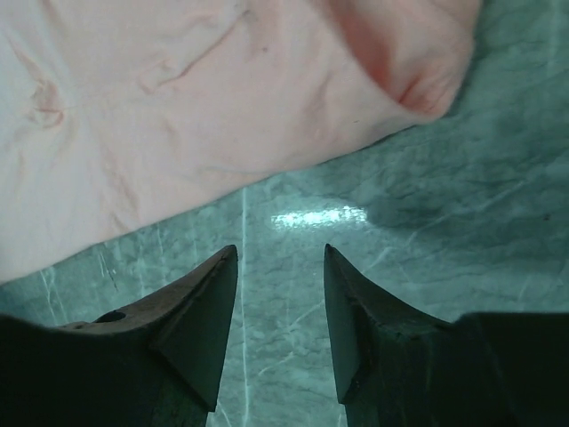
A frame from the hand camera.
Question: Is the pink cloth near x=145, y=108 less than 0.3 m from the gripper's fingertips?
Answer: yes

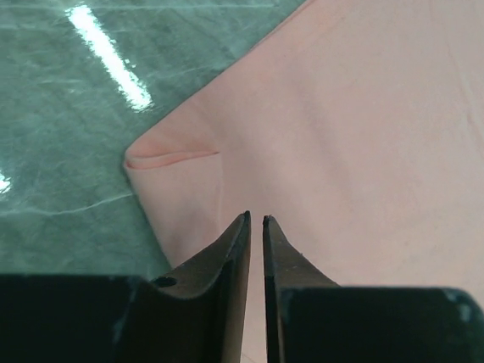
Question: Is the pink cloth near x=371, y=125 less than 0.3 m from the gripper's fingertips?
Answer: yes

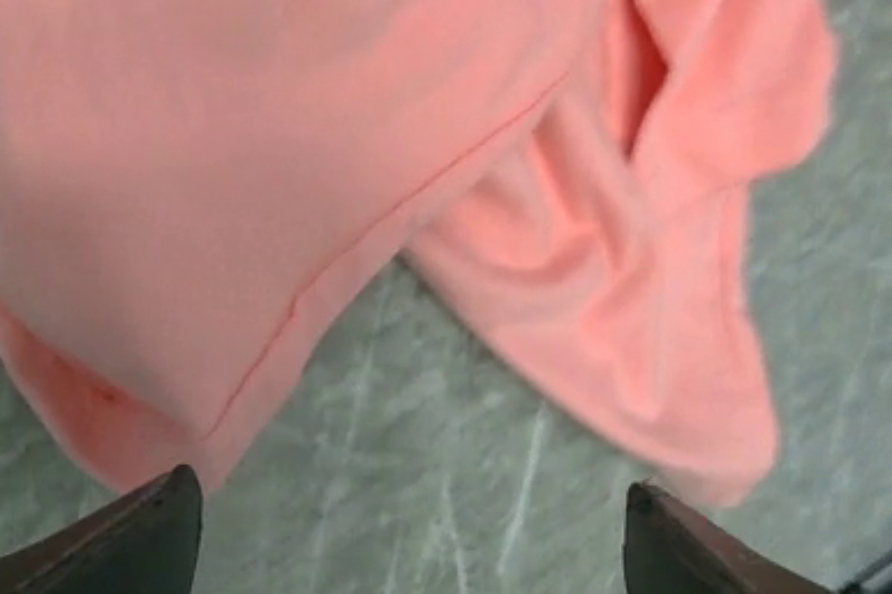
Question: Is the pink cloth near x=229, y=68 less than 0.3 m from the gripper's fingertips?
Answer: yes

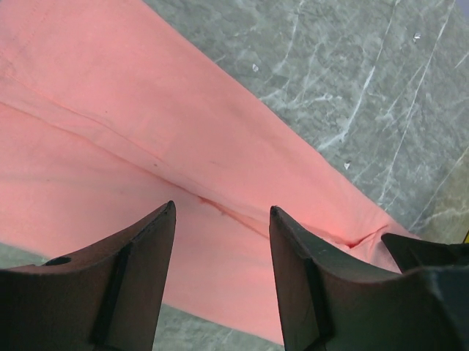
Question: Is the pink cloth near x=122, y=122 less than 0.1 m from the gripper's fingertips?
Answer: no

